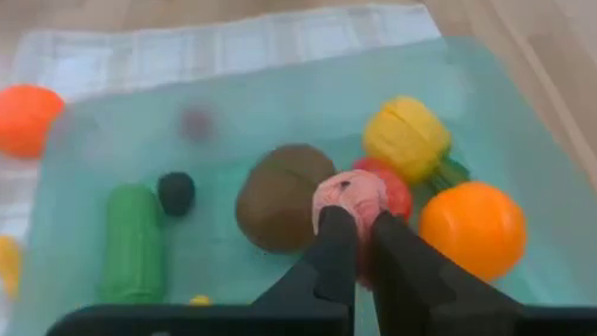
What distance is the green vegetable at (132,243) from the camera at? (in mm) about 215 millimetres
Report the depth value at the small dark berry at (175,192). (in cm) about 24.3 centimetres
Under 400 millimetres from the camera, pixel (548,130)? yes
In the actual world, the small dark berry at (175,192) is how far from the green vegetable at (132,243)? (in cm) about 4.1 centimetres
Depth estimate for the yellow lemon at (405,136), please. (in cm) about 22.6 centimetres
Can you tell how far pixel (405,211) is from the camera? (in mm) about 206 millimetres
